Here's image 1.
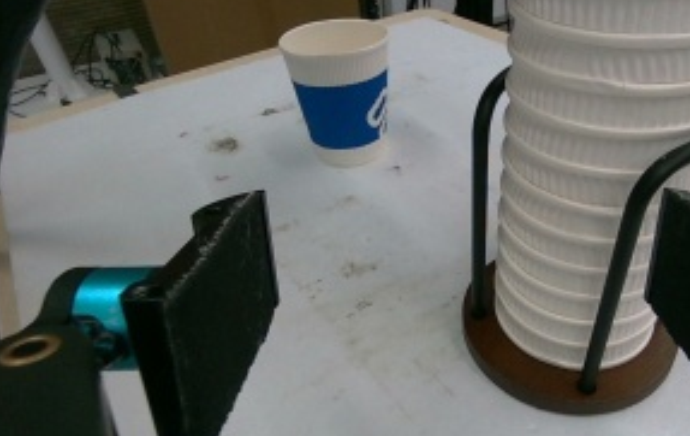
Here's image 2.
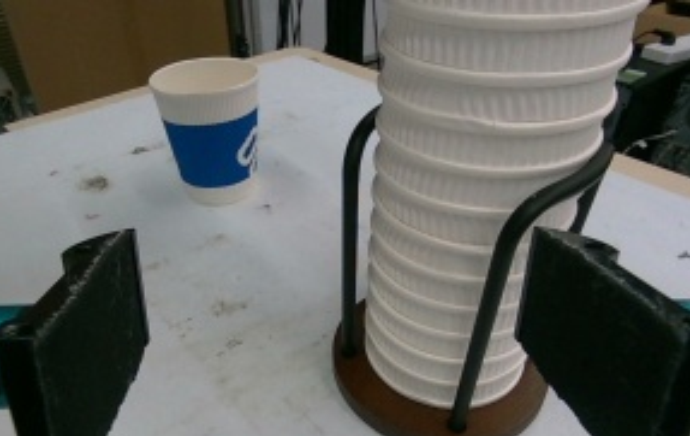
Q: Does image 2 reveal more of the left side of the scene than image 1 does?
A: No
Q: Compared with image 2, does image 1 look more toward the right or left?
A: Left
